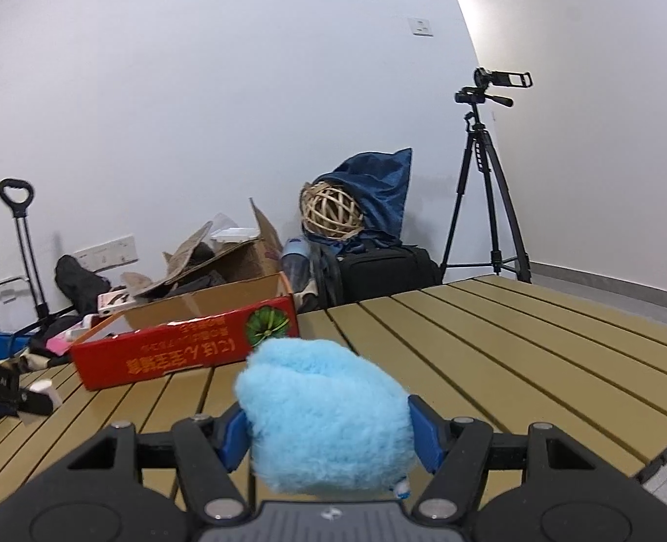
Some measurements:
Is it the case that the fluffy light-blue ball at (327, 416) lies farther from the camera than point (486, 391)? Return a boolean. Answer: false
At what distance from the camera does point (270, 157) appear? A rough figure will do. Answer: 117 centimeters
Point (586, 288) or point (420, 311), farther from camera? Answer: point (586, 288)
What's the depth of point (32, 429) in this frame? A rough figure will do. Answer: 31 centimeters
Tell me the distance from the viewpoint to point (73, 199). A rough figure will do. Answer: 105 centimeters
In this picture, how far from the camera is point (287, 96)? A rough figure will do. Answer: 115 centimeters
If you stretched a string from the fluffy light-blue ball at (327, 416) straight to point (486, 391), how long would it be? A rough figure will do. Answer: 22 centimeters
